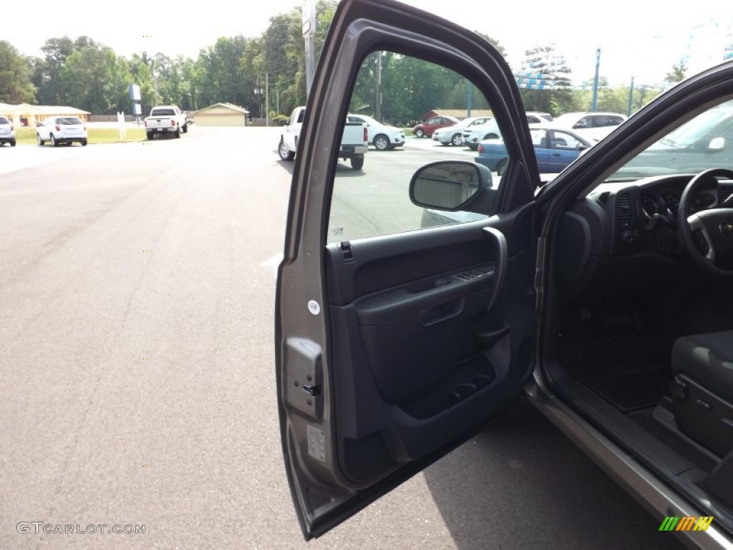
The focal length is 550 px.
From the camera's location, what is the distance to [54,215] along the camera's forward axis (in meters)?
9.41

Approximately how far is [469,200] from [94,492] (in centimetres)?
219

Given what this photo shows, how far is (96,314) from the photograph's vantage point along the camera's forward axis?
4.79 metres

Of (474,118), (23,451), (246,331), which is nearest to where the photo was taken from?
(474,118)

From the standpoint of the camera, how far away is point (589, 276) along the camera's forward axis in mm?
2570

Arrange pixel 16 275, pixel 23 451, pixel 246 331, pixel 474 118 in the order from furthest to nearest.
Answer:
pixel 16 275
pixel 246 331
pixel 23 451
pixel 474 118

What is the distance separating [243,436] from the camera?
9.96ft

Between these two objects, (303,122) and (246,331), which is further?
(246,331)

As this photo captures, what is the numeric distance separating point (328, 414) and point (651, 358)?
207 cm

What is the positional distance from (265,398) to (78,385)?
1.24m

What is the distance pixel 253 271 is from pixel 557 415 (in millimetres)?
4427

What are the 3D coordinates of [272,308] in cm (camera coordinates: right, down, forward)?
(-85, 30, 497)

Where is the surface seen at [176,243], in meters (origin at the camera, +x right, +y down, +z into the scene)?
(-2.56, -0.42, 7.42)

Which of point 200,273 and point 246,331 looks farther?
point 200,273

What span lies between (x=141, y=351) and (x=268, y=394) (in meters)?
1.23

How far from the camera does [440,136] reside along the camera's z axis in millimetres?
2361

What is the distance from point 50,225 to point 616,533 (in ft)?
29.0

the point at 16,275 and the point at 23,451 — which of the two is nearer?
the point at 23,451

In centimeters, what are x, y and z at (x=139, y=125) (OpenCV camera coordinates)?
(-2394, -1577, 5809)

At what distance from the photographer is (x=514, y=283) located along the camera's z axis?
2.35m

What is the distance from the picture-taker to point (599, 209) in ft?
8.35

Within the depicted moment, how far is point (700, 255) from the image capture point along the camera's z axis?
252cm

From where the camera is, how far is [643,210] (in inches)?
107
